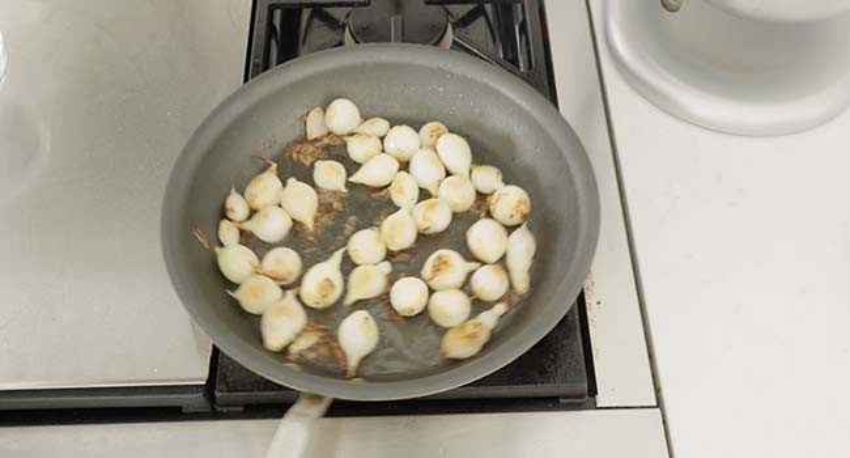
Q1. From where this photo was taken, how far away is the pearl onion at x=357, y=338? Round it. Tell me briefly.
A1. About 0.89 metres from the camera.

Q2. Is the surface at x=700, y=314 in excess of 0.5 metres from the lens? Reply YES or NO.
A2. YES.

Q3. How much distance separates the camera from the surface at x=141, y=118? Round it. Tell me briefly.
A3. Around 1.04 metres.

